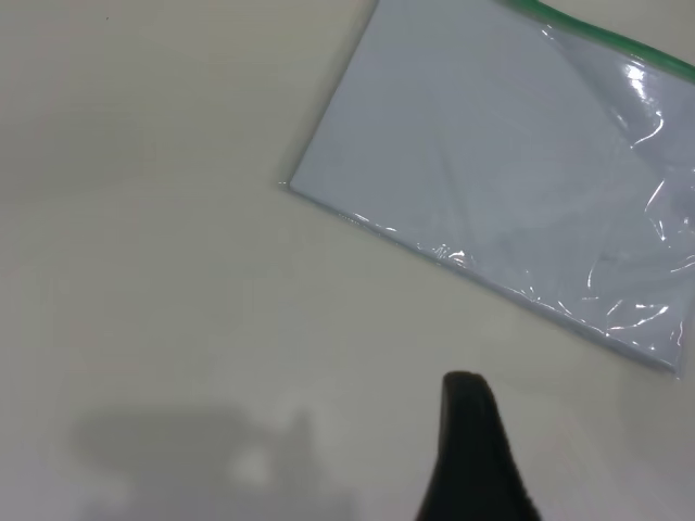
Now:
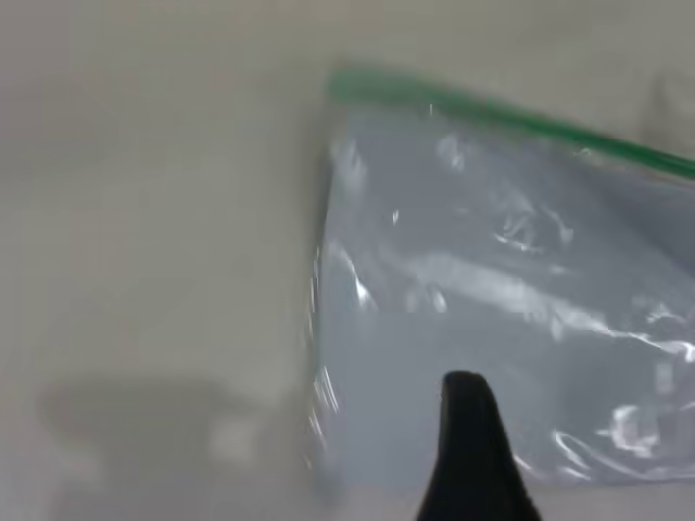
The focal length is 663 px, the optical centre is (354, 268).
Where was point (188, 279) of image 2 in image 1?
[220, 278]
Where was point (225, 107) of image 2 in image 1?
[258, 121]
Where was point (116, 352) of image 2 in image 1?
[154, 343]
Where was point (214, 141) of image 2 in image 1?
[247, 152]
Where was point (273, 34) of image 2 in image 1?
[303, 54]
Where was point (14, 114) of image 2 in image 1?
[67, 125]
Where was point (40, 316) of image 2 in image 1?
[86, 308]
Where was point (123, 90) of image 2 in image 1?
[165, 105]
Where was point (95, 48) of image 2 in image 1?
[141, 67]
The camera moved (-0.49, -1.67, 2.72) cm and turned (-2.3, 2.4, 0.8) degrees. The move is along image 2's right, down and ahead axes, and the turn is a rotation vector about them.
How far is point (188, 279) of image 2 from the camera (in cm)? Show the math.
Same point in image 1: (220, 278)
Lens distortion: small
Corrected for the turn = (220, 278) rotated by (2.3, -2.4, -0.8) degrees = (191, 253)
Parallax in y = 253 - 279 = -26 px
Pixels from centre = 253 - 268 = -15 px
Depth = (focal length · move down - pixels from centre · move ahead) / parallax = (663 · (-1.67) - (-15) · 2.72) / (-26) = (-1107.21 - (-40.8)) / (-26) = -1066.41 / (-26) = 41.0 cm
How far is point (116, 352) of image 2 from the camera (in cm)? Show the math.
Same point in image 1: (154, 343)
Lens distortion: small
Corrected for the turn = (154, 343) rotated by (2.3, -2.4, -0.8) degrees = (125, 320)
Parallax in y = 320 - 352 = -32 px
Pixels from centre = 320 - 268 = 52 px
Depth = (focal length · move down - pixels from centre · move ahead) / parallax = (663 · (-1.67) - 52 · 2.72) / (-32) = (-1107.21 - 141.44) / (-32) = -1248.65 / (-32) = 39.0 cm
